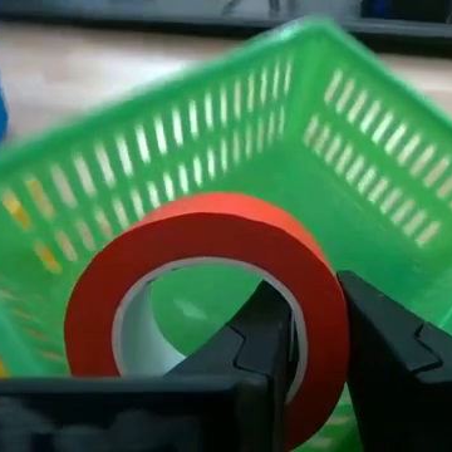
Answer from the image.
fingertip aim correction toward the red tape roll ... left by 0.8 inches, then up by 1.1 inches
